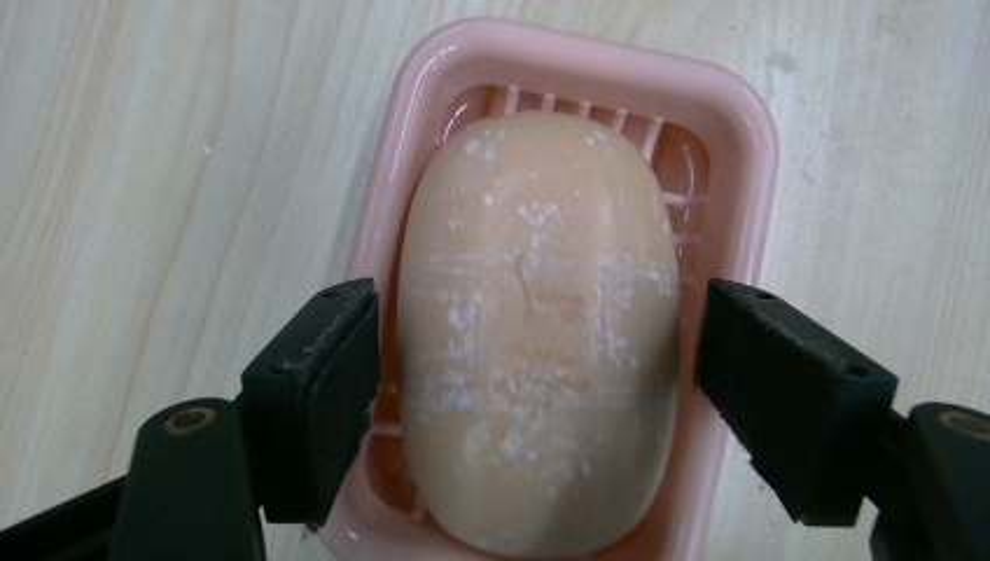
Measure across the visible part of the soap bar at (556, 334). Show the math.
Actual size ≈ 4.9 cm
Opposite edges: (398, 334), (675, 334)
Size in pixels = 675 − 398 = 277 px
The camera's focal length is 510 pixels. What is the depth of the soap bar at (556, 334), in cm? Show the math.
Distance from the camera = focal length × actual size ÷ size in pixels = 510 × 4.9 ÷ 277 = 9.0 cm
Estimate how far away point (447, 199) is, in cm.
8.9
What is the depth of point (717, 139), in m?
0.12
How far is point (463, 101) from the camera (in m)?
0.11
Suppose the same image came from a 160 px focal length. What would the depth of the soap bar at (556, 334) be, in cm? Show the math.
Distance from the camera = focal length × actual size ÷ size in pixels = 160 × 4.9 ÷ 277 = 2.8 cm
